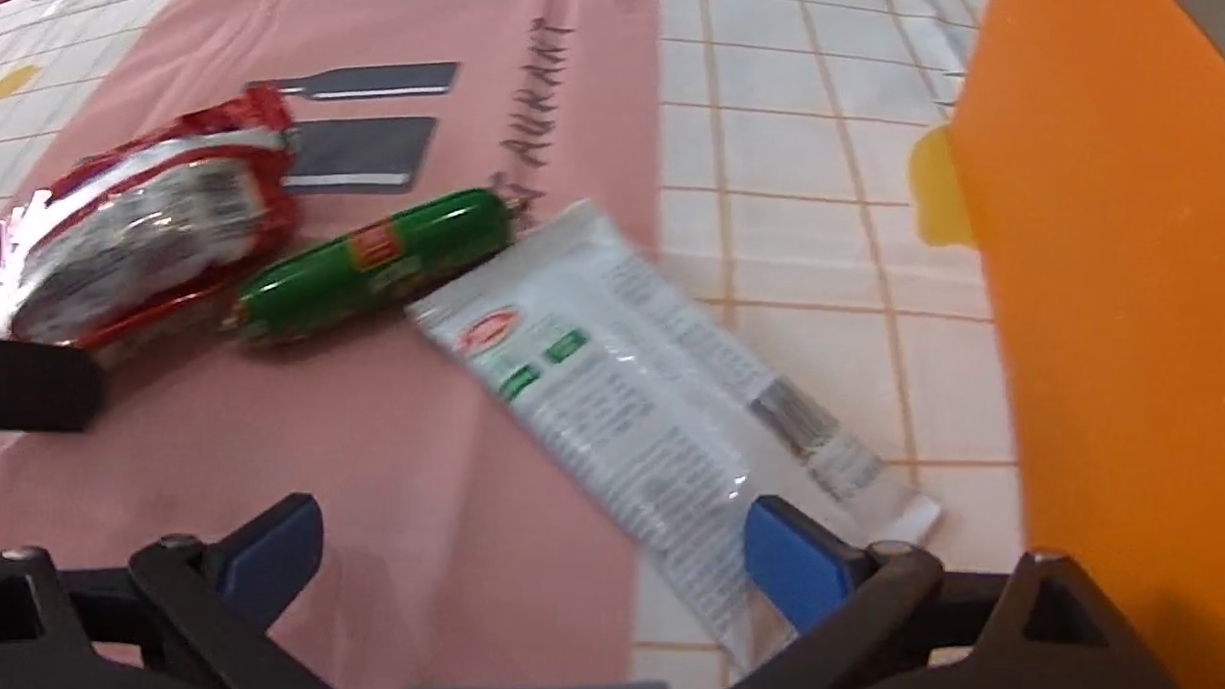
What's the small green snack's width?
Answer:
roughly 1 inch
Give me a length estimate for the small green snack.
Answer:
roughly 3 inches
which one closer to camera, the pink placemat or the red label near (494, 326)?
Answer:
the pink placemat
